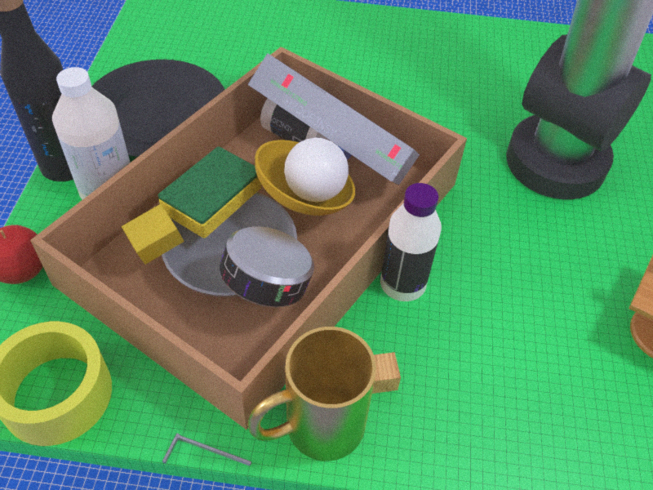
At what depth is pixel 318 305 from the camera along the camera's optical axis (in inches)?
24.53

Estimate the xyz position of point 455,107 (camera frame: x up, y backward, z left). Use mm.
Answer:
(179, -907, -169)

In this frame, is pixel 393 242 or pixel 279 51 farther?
pixel 279 51

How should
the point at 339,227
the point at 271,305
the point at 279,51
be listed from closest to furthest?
the point at 271,305
the point at 339,227
the point at 279,51

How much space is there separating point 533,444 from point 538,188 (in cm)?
31.0

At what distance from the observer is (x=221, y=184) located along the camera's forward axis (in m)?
0.72

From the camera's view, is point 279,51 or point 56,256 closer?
point 56,256

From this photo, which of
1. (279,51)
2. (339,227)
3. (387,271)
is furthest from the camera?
(279,51)

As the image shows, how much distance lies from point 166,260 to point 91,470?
2.670ft

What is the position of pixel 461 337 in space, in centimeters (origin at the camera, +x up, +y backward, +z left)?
(-9.2, -69.4, -13.5)

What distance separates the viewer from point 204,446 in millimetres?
613

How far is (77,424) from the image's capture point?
60.4 centimetres

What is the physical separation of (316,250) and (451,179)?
180mm

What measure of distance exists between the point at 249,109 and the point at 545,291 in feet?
1.33

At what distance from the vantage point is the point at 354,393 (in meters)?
0.63

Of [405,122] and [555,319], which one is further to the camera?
[405,122]

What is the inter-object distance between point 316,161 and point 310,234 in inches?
3.95

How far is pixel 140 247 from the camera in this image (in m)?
0.67

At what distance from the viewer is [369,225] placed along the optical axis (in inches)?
30.52

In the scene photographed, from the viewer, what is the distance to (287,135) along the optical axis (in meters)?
0.82

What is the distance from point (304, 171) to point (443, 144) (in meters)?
0.18

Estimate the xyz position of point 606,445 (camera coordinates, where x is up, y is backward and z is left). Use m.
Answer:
(-0.182, -0.630, -0.253)

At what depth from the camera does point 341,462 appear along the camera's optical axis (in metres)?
0.61
